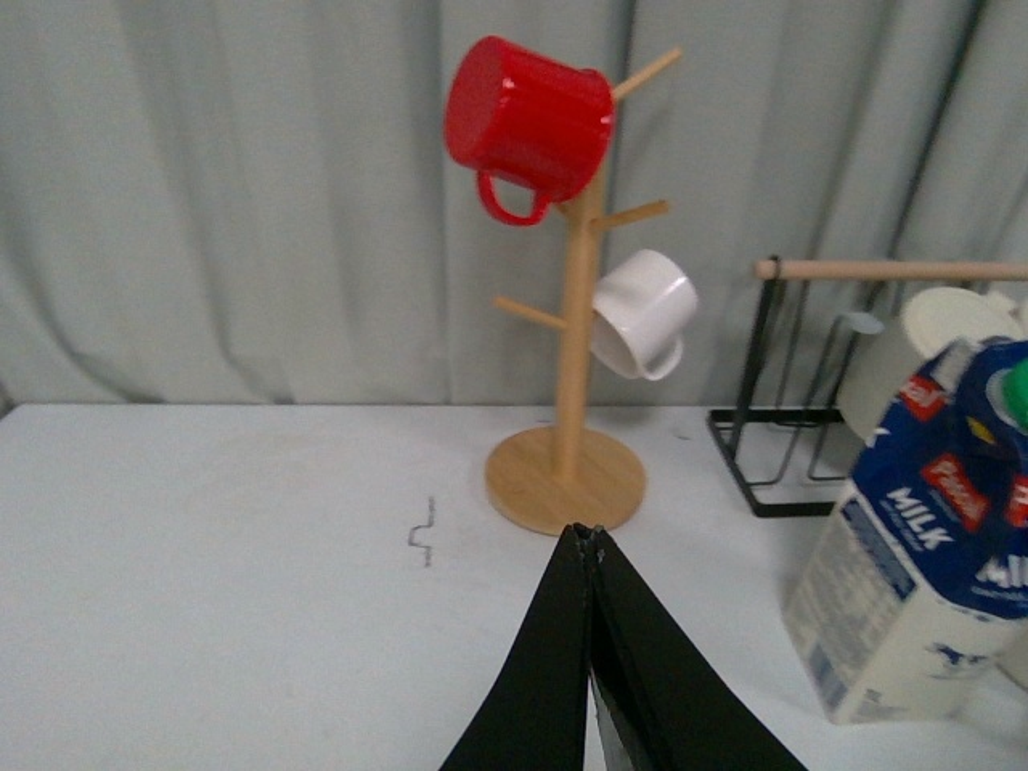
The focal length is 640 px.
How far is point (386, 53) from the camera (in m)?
0.41
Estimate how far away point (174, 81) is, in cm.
41.9
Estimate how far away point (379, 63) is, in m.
0.41
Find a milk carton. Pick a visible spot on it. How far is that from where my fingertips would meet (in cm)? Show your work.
Where the fingertips would meet: at (569, 530), depth ≈ 10.2 cm
Milk carton: at (924, 546), depth ≈ 29.2 cm
Forward = object depth − fingertip depth = 29.2 − 10.2 = 19.0 cm
Right of the fingertips ≈ 18.0 cm
Down from the fingertips ≈ 4.8 cm
Straight-line distance = √(forward² + right² + down²) = √(19.0² + 18.0² + 4.8²) = 26.6 cm
